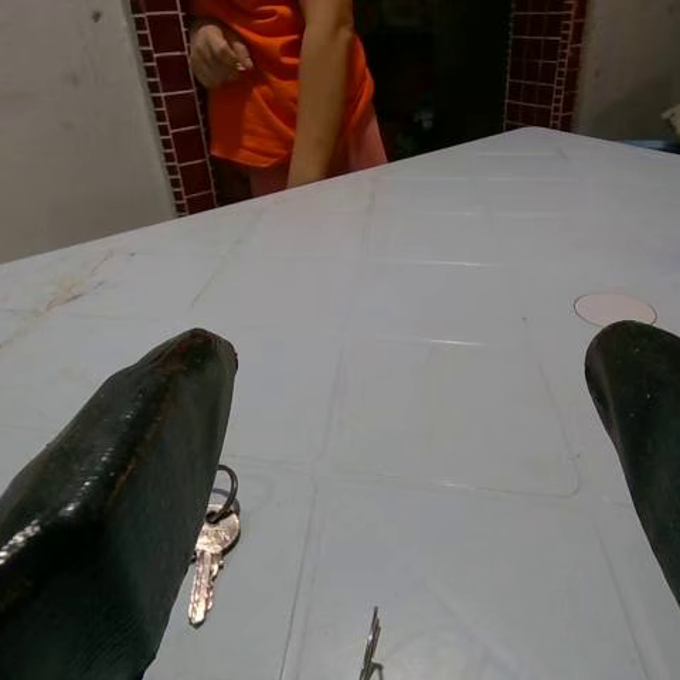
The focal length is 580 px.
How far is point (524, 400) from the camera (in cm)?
29.6
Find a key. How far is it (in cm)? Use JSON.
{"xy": [216, 539], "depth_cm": 22.3}
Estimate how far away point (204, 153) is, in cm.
88.6
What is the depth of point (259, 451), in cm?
27.0
